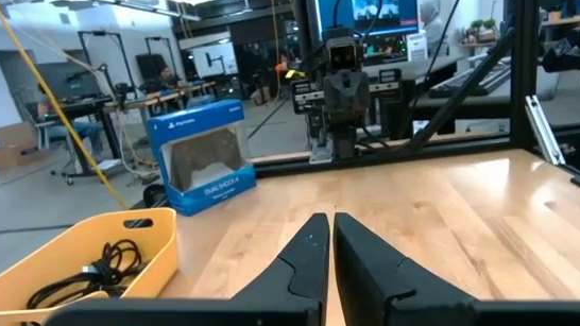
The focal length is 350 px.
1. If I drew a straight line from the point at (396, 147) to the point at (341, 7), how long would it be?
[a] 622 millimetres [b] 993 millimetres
a
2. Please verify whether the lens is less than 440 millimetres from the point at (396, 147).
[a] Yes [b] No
b
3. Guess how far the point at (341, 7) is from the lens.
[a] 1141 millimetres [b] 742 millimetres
a
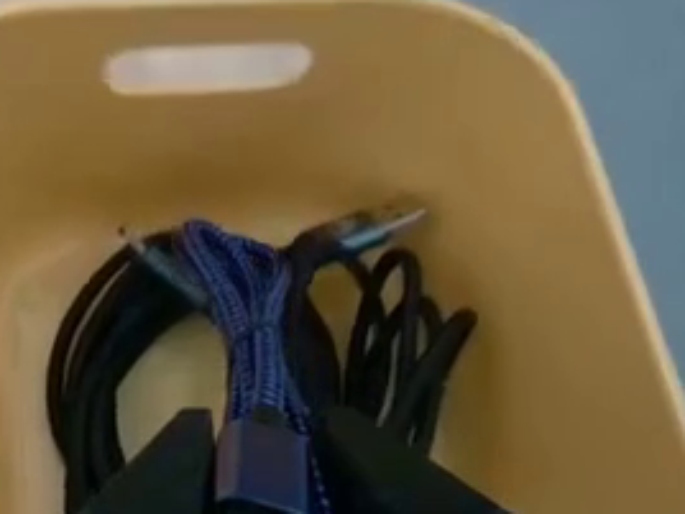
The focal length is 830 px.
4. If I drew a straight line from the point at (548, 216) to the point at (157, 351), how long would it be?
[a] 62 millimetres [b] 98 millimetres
b
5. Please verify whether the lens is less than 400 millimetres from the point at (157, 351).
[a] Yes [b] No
a
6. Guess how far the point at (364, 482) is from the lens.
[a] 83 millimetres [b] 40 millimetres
a
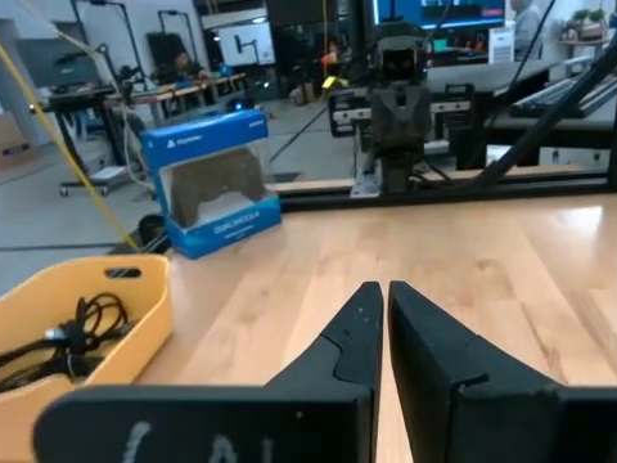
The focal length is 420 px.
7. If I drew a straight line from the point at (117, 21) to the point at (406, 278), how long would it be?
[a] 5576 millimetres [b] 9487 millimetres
a
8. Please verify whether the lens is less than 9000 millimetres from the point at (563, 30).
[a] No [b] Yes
b
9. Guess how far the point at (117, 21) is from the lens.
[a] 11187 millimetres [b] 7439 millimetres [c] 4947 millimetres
c
